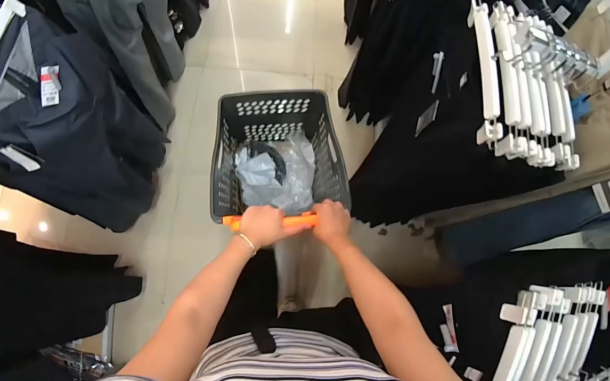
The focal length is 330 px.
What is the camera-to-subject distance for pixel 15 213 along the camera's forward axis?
4.586 ft

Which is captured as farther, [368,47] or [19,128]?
[368,47]

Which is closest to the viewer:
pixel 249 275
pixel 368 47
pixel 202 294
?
pixel 202 294

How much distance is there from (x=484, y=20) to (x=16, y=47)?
35.85 inches

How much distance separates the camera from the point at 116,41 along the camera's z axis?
921 mm

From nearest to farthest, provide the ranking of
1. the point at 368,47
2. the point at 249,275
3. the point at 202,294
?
1. the point at 202,294
2. the point at 249,275
3. the point at 368,47

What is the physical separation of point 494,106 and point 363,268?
1.093 ft

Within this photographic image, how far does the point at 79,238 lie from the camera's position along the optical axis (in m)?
1.399

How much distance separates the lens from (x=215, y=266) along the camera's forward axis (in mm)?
497

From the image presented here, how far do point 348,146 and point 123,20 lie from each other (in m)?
1.162

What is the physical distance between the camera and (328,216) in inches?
25.21

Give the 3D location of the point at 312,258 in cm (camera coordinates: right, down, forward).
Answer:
(3.8, 32.3, 153.8)

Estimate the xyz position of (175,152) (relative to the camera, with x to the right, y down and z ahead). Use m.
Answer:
(-0.651, -0.184, 1.554)

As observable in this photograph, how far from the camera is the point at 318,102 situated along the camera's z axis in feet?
3.740

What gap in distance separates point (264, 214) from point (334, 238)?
0.463ft

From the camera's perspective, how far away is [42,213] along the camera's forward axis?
147.9cm

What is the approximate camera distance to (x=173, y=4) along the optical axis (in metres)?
1.445

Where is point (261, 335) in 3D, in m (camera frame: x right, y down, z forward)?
(-0.070, 0.255, 0.530)

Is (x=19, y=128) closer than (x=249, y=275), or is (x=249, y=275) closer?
(x=19, y=128)

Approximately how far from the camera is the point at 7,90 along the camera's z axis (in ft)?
1.465

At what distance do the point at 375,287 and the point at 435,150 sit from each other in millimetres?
588

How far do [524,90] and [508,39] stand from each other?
100 millimetres
